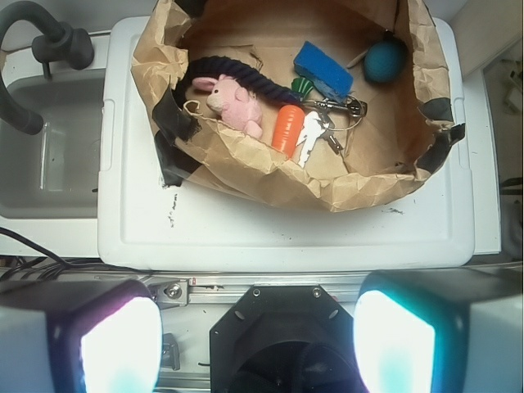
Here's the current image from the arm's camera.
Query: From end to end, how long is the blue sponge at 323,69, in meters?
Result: 0.068
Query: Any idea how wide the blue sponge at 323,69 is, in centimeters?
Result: 3.4
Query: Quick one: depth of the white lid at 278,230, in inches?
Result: 11.2
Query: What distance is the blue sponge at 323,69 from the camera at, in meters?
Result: 0.279
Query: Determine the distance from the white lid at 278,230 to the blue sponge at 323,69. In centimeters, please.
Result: 17.6
